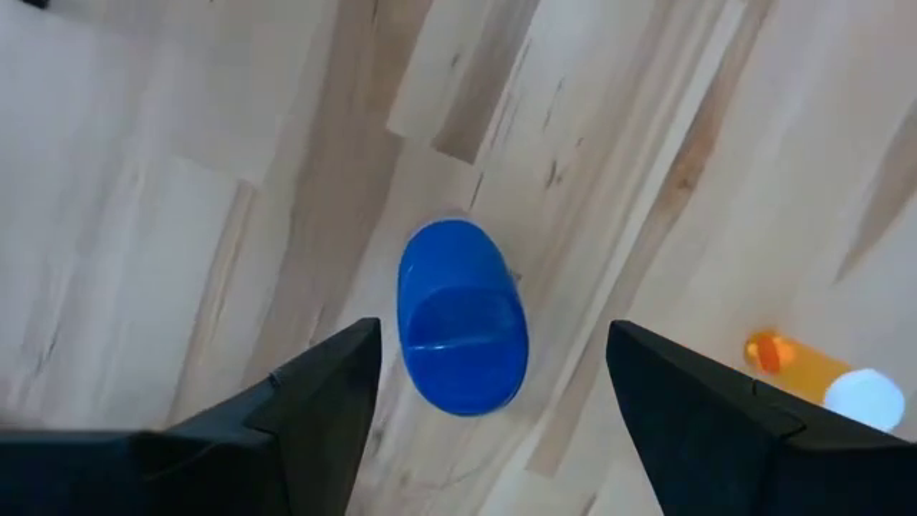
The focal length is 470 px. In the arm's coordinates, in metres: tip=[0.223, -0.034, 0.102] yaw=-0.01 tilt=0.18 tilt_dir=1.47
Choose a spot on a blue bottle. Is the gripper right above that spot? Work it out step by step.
Blue bottle: pixel (463, 334)
Spot straight below the gripper: (494, 309)
Gap right in the picture: about -0.010 m
Gap up in the picture: about -0.007 m
Picture right, in the arm's axes = (cos(yaw), sin(yaw)) = (cos(-0.01), sin(-0.01)) = (1.000, -0.010)
Picture up, in the arm's axes = (-sin(yaw), cos(yaw)) = (0.010, 1.000)
Move = gap right * picture right + gap up * picture up = -0.010 * (1.000, -0.010) + (-0.007) * (0.010, 1.000) = (-0.010, -0.007) m
New position = tip + move = (0.223, -0.034) + (-0.010, -0.007) = (0.213, -0.041) m
Length of the move = sqrt((-0.010)^2 + (-0.007)^2) = 0.012 m
Lined up (within 0.02 m)? 0.012 < 0.02, so yes
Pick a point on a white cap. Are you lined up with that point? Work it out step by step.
White cap: pixel (864, 396)
Spot straight below the gripper: (494, 309)
Gap right in the picture: about 0.147 m
Gap up in the picture: about -0.046 m
Picture right, in the arm's axes = (cos(yaw), sin(yaw)) = (cos(-0.01), sin(-0.01)) = (1.000, -0.010)
Picture up, in the arm's axes = (-sin(yaw), cos(yaw)) = (0.010, 1.000)
Move = gap right * picture right + gap up * picture up = 0.147 * (1.000, -0.010) + (-0.046) * (0.010, 1.000) = (0.147, -0.047) m
New position = tip + move = (0.223, -0.034) + (0.147, -0.047) = (0.370, -0.081) m
Length of the move = sqrt(0.147^2 + (-0.047)^2) = 0.154 m
Lined up (within 0.02 m)? 0.154 >= 0.02, so no
